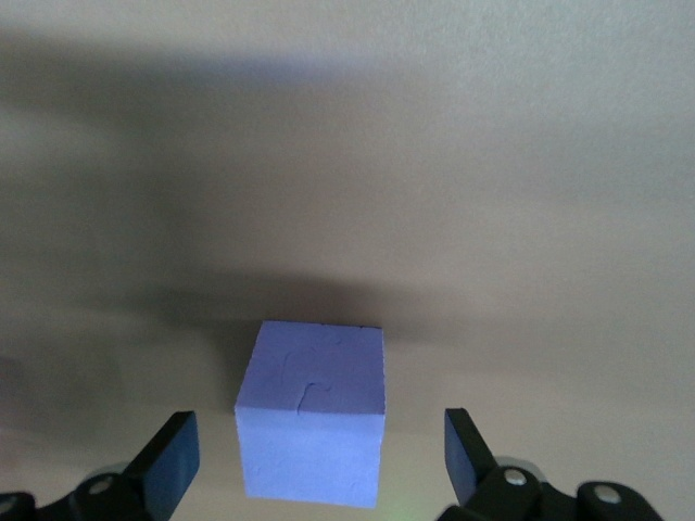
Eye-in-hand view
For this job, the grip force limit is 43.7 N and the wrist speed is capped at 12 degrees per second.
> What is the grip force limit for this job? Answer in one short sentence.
The grip force limit is 43.7 N.
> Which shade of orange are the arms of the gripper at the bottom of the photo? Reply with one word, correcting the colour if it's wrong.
Black
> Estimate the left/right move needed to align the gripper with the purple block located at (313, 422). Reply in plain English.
Around 0.004 meters to the left.
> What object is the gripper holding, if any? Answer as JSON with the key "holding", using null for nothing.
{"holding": null}
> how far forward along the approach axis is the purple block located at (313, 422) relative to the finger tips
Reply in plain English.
Estimated 0.005 meters.
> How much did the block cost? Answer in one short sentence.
I can't tell what the block cost from a photo.
